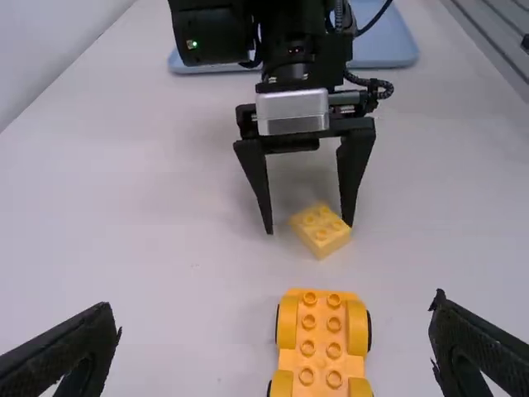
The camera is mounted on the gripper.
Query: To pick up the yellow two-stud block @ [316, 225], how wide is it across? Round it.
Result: About 4 cm.
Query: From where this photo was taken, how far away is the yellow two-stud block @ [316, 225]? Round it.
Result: About 27 cm.
